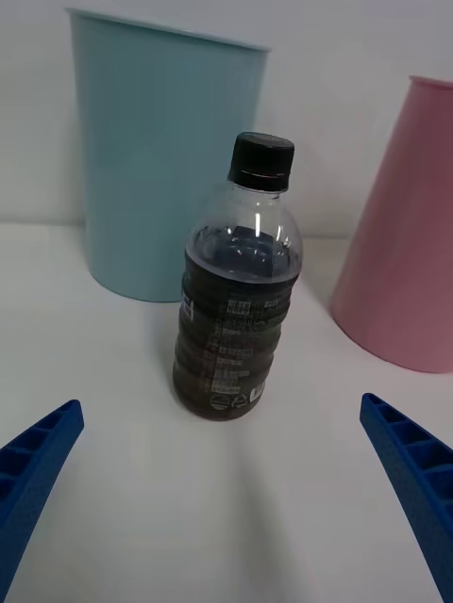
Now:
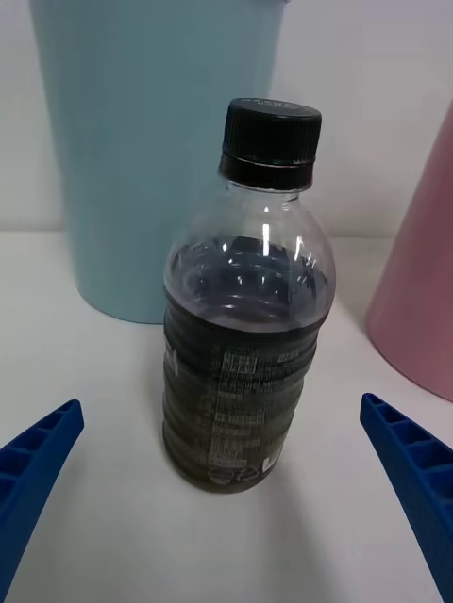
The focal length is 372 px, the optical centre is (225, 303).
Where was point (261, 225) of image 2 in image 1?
[255, 214]
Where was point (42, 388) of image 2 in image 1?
[72, 347]
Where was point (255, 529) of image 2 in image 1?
[244, 441]
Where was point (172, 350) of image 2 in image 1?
[189, 301]
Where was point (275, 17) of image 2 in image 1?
[262, 64]
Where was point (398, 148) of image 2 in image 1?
[361, 163]
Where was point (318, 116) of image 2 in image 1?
[292, 146]
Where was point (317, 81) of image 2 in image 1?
[294, 106]
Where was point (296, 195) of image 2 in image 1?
[278, 195]
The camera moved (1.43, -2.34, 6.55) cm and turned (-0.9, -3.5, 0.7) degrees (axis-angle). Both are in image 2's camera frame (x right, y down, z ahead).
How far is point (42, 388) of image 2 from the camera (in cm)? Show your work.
Same point in image 1: (72, 347)
Lens distortion: small
Without the rotation = (72, 347) rotated by (0.9, 3.5, -0.7) degrees = (99, 342)
Parallax in x = 99 - 42 = 57 px
Pixels from centre = 99 - 225 = -126 px
Depth = (focal length * move right - pixels from centre * move ahead) / parallax = (372 * 1.43 - (-126) * 6.55) / 57 = (531.96 - (-825.3)) / 57 = 1357.26 / 57 = 23.8 cm
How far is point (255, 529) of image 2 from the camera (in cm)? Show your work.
Same point in image 1: (244, 441)
Lens distortion: small
Without the rotation = (244, 441) rotated by (0.9, 3.5, -0.7) degrees = (268, 435)
Parallax in y = 435 - 529 = -94 px
Pixels from centre = 435 - 303 = 132 px
Depth = (focal length * move down - pixels from centre * move ahead) / parallax = (372 * (-2.34) - 132 * 6.55) / (-94) = (-870.48 - 864.6) / (-94) = -1735.08 / (-94) = 18.5 cm
